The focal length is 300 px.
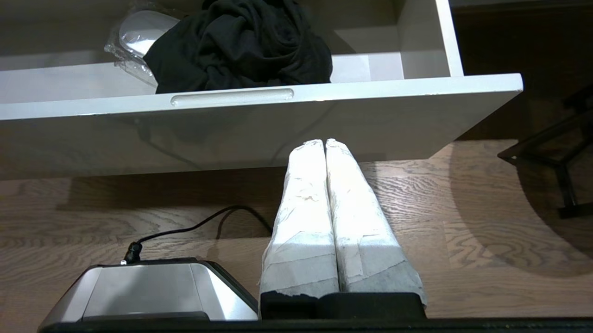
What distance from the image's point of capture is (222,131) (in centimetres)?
34.6

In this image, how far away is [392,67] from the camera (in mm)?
510

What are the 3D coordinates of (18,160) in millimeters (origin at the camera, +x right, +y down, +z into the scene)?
(-401, -10, 421)

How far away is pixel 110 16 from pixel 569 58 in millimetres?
1237

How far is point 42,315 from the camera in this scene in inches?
31.14

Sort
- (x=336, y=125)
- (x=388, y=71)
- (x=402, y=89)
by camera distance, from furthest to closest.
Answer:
(x=388, y=71)
(x=336, y=125)
(x=402, y=89)

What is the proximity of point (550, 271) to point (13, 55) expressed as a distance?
1.315m

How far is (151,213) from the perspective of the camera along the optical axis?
850mm

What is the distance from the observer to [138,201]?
86.2cm

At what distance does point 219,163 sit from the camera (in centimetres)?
47.1

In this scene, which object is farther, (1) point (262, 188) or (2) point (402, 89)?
(1) point (262, 188)

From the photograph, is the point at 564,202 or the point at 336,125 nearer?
the point at 336,125

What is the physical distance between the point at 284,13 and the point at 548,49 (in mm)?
954

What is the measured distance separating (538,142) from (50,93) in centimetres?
105.0

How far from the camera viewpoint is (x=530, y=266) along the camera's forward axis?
0.775 metres

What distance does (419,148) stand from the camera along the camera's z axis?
0.442 m

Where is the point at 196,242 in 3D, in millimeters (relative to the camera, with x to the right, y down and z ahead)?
(-283, 207, 822)

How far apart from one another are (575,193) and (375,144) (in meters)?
0.752

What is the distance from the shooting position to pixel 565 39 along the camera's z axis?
3.012 feet

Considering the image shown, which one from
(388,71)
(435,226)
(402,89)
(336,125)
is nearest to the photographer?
(402,89)

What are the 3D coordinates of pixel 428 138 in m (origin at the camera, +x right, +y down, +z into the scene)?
(0.176, -0.039, 0.402)

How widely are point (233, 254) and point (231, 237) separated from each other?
45 millimetres

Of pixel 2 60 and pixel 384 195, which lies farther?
pixel 384 195
